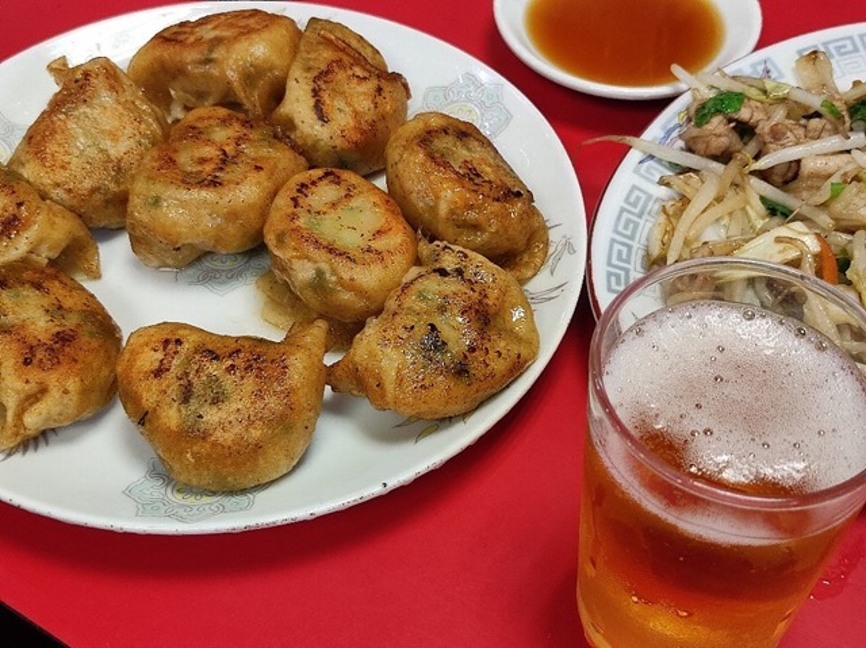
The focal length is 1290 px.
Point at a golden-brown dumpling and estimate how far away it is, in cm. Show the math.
Position in the image: (223, 401)
Edge pixels: (118, 390), (318, 409)
Span in the image = sqrt((318 - 118)**2 + (409 - 390)**2) = 201 px
True span ~ 6.8 cm
Depth = focal length * true span / span in the image = 1290 * 6.8 / 201 = 43.6 cm
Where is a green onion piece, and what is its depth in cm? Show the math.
Position in the image: (719, 106)
Edge pixels: (694, 118), (744, 95)
Span in the image = sqrt((744 - 694)**2 + (118 - 95)**2) = 55 px
True span ~ 2.2 cm
Depth = focal length * true span / span in the image = 1290 * 2.2 / 55 = 51.6 cm
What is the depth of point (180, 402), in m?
0.434
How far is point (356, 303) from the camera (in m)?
0.469
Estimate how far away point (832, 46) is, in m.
0.558
